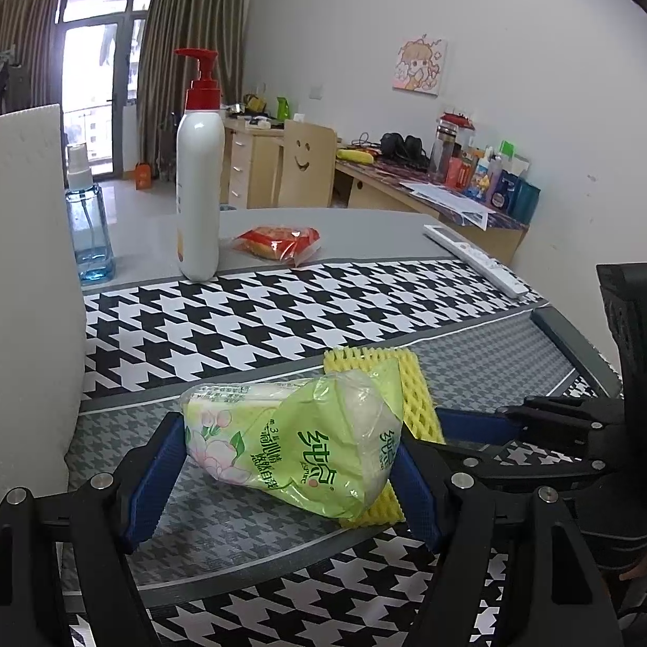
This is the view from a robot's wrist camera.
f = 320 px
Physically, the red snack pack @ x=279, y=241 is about 3.4 inches in length.
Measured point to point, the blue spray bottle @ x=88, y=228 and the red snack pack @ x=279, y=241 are 7.1 inches apart.
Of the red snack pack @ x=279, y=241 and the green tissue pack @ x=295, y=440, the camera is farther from the red snack pack.
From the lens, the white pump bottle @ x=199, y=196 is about 8.8 inches away.
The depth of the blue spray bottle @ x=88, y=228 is 9.0 inches.
